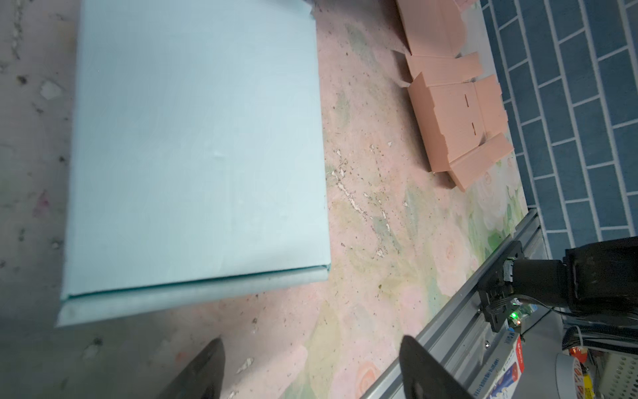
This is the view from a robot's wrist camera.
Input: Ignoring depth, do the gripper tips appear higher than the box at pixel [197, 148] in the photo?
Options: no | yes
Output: no
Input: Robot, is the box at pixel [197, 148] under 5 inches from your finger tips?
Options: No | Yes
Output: Yes
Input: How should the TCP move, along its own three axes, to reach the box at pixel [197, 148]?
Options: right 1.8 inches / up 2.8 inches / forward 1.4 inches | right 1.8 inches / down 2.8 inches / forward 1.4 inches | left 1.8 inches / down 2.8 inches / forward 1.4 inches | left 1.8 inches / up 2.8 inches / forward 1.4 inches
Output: left 1.8 inches / up 2.8 inches / forward 1.4 inches
